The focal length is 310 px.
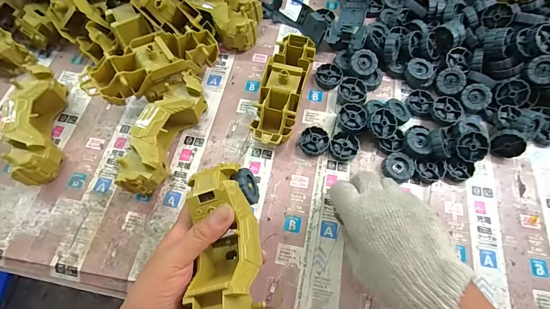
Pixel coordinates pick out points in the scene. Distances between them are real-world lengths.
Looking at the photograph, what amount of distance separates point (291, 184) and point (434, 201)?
0.184m

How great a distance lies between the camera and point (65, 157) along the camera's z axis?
16.37 inches

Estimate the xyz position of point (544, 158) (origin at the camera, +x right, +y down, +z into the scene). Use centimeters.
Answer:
(36.8, 0.6, 41.8)

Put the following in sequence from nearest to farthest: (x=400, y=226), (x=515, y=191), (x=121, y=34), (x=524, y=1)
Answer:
(x=400, y=226), (x=515, y=191), (x=121, y=34), (x=524, y=1)

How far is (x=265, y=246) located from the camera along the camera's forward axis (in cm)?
36.3

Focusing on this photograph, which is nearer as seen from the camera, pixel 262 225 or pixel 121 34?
pixel 262 225

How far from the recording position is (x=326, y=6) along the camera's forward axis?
53.1 centimetres

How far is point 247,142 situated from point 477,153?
29.9 centimetres

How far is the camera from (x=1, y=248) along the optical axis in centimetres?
37.0

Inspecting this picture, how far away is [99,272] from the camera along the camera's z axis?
0.356 m

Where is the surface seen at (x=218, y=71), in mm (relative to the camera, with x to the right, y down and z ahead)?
(-87, -129, 475)

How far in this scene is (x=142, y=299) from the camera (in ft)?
0.811

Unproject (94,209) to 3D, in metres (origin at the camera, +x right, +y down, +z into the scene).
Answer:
(-0.227, 0.070, 0.387)

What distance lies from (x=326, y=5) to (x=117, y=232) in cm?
47.9

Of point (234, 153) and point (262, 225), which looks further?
point (234, 153)

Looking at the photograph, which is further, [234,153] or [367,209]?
[234,153]

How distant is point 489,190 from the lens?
39.9 cm

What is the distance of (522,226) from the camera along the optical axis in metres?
0.382

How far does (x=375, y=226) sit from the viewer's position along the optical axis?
0.284m

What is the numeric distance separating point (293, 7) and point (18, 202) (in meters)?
0.496

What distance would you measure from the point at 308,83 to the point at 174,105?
0.640ft

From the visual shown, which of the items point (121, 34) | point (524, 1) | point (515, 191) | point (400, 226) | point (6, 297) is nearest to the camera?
point (400, 226)

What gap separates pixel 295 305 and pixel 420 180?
0.222 m
